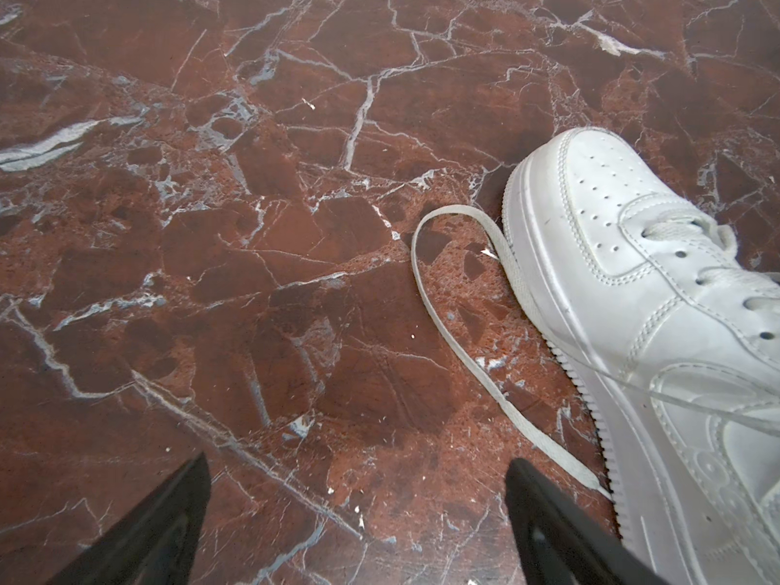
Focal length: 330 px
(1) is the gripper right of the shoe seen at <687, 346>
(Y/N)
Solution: N
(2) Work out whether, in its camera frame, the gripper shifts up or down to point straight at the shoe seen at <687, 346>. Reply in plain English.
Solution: Up in the wrist-cam view.
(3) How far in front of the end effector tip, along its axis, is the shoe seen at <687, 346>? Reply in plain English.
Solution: Approximately 4.5 centimeters.
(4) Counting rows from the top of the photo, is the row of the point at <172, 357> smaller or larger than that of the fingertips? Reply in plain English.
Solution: The row number is smaller for the point at <172, 357>.
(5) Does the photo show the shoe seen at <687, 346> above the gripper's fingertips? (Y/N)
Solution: Y.
